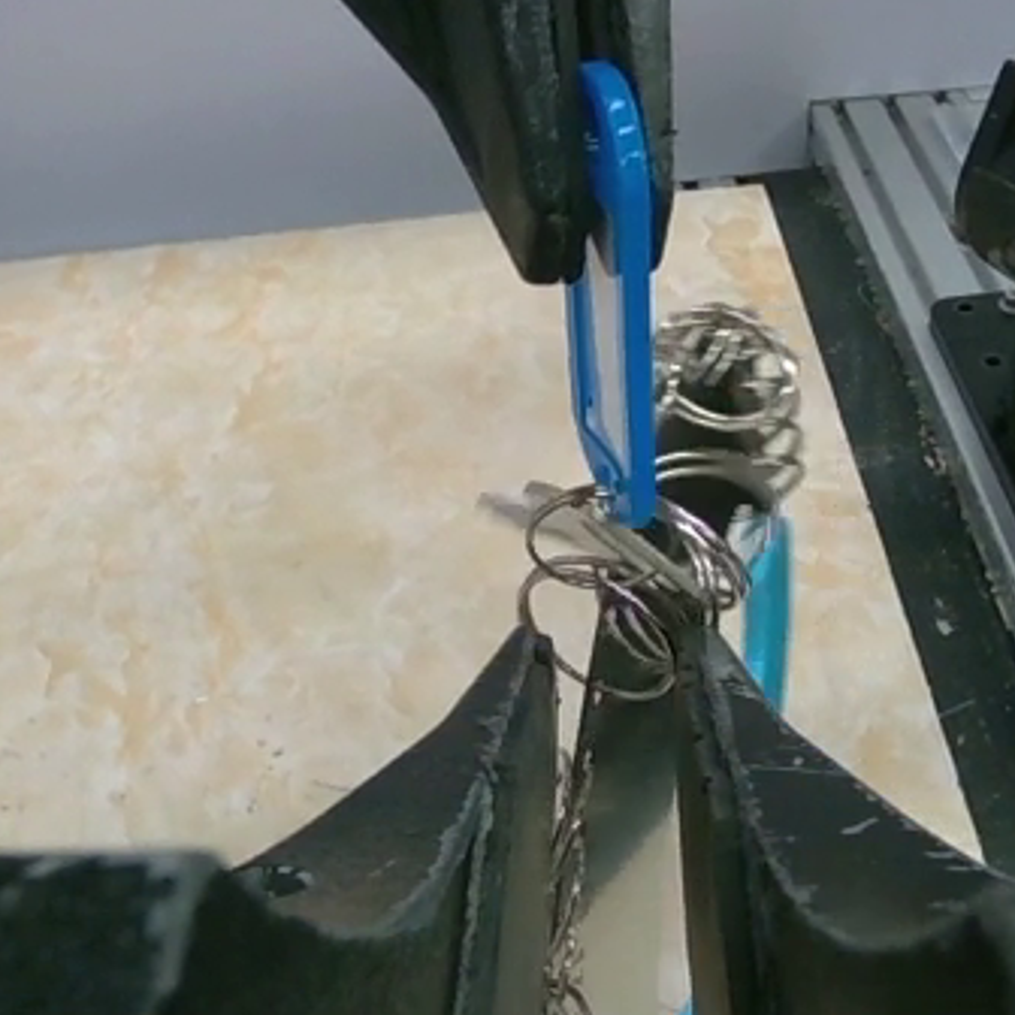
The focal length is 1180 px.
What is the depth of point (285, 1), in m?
0.623
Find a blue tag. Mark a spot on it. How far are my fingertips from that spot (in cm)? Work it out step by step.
Where the fingertips would meet: at (618, 659), depth ≈ 14.9 cm
Blue tag: at (608, 309), depth ≈ 11.2 cm
Forward = object depth − fingertip depth = 11.2 − 14.9 = -3.7 cm
Right of the fingertips ≈ -0.1 cm
Down from the fingertips ≈ -3.8 cm
Straight-line distance = √(forward² + right² + down²) = √((-3.7)² + (-0.1)² + (-3.8)²) = 5.3 cm
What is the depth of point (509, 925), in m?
0.083
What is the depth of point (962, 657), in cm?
41.2
